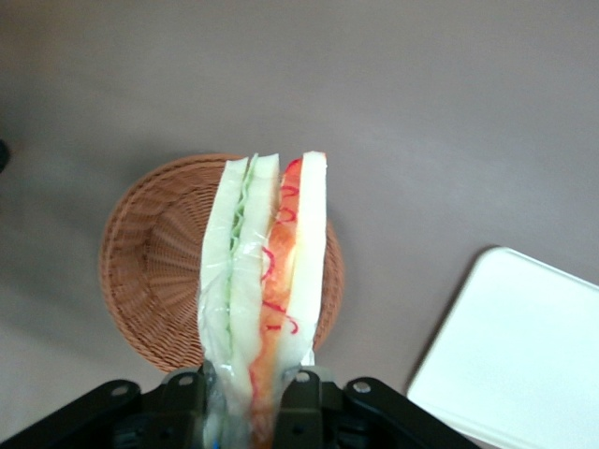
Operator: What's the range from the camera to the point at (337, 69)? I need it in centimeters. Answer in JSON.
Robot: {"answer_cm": 43.5}
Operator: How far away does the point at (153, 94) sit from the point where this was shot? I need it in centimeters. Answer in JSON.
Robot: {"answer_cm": 44.6}
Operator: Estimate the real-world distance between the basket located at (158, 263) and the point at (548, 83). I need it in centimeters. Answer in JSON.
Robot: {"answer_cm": 53.3}
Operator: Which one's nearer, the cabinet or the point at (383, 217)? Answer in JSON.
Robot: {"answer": null}
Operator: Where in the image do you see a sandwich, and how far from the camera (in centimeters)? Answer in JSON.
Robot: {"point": [264, 280], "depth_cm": 12.6}
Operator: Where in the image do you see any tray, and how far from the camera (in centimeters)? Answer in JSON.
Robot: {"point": [515, 355], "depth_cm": 49.5}
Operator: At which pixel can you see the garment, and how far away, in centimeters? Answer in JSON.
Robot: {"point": null, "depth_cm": null}
